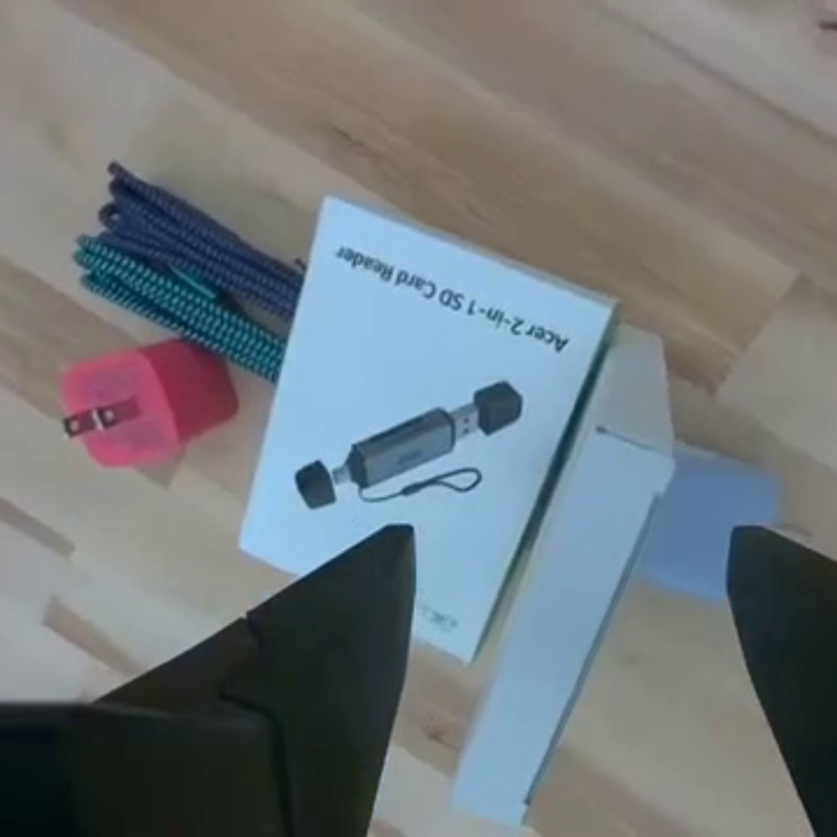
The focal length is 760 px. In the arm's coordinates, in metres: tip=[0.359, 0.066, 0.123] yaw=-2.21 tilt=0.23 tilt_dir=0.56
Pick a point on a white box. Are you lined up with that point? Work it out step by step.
White box: pixel (617, 468)
Going straight down, the gripper lands at: (586, 508)
Offset right in the image ≈ 0.005 m
Offset up in the image ≈ 0.007 m
Image right, in the arm's axes = (cos(yaw), sin(yaw)) = (cos(-2.21), sin(-2.21)) = (-0.597, -0.803)
Image up, in the arm's axes = (-sin(yaw), cos(yaw)) = (0.803, -0.597)
Move = offset right · image right + offset up · image up = 0.005 · (-0.597, -0.803) + 0.007 · (0.803, -0.597) = (0.003, -0.008) m
New position = tip + move = (0.359, 0.066) + (0.003, -0.008) = (0.362, 0.058) m
Length of the move = √(0.003² + (-0.008)²) = 0.009 m
Lined up (within 0.02 m)? 0.009 < 0.02, so yes
